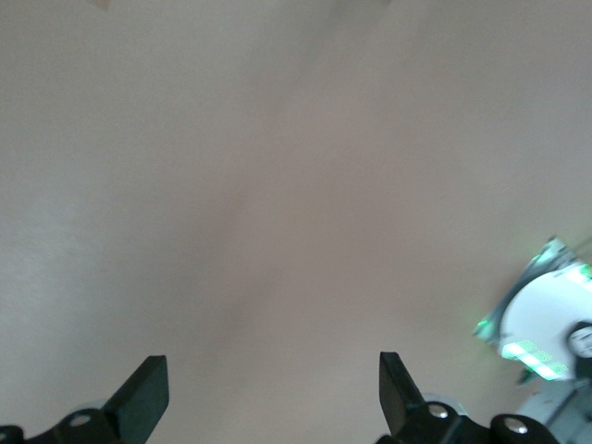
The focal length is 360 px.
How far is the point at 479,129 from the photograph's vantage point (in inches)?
17.25

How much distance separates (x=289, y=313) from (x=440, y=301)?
0.771ft

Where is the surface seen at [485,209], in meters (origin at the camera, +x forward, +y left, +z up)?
(0.489, -0.255, 0.023)

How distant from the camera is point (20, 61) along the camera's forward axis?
0.284m

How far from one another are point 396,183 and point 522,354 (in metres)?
0.363

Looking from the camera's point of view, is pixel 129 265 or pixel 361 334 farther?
pixel 361 334

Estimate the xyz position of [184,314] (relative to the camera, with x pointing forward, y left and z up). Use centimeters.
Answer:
(40.9, 13.1, -10.1)

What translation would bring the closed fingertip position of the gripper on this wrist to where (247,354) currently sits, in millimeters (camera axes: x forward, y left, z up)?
(293, 55, -102)

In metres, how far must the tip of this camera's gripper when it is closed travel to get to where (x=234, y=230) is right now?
0.241

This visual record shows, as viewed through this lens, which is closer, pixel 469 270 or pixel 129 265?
pixel 129 265

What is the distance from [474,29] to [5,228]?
51.2 centimetres

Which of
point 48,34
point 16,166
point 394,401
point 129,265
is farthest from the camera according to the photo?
point 129,265

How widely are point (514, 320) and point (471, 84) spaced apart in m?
0.366

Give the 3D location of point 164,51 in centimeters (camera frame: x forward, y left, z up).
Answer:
(31.0, 11.7, 15.2)

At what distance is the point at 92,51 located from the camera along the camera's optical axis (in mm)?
295

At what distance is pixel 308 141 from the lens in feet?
1.242

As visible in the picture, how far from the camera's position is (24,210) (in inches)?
12.69

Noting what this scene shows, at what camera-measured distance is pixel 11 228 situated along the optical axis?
1.065 ft

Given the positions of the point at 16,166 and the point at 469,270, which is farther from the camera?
the point at 469,270

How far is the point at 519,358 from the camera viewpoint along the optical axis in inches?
22.17

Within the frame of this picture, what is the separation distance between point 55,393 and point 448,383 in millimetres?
573

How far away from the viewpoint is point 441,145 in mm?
430

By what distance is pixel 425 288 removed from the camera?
1.669 ft

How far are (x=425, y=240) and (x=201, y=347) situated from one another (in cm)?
31.7

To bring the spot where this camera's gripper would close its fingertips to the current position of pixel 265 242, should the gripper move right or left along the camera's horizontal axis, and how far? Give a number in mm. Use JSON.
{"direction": "left", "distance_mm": 27}

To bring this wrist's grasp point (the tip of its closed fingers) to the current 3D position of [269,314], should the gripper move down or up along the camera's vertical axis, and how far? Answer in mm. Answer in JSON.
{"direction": "down", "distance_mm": 47}

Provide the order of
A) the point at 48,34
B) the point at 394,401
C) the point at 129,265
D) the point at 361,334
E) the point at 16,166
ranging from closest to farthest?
the point at 394,401
the point at 48,34
the point at 16,166
the point at 129,265
the point at 361,334
